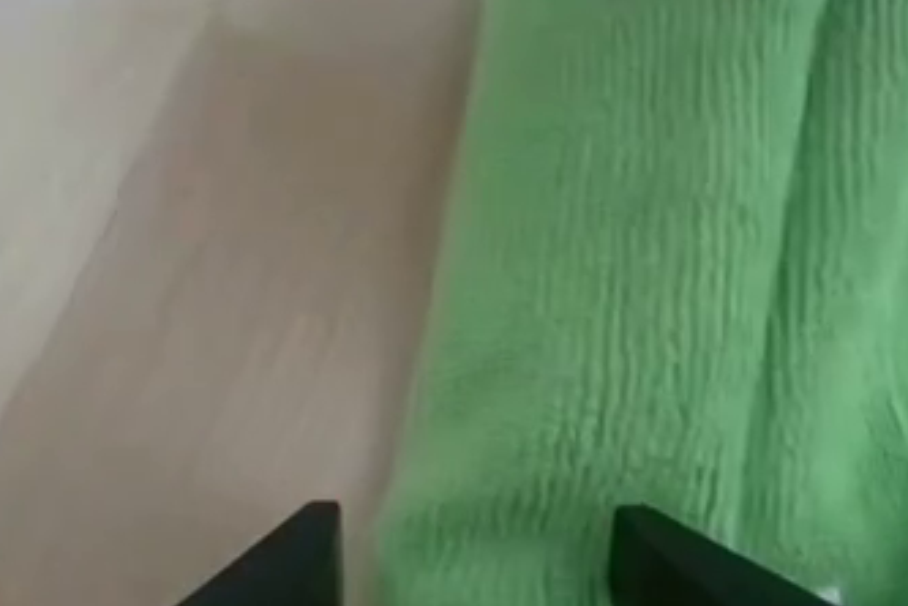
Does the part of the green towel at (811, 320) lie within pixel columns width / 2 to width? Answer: yes
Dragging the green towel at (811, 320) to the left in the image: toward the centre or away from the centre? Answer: toward the centre
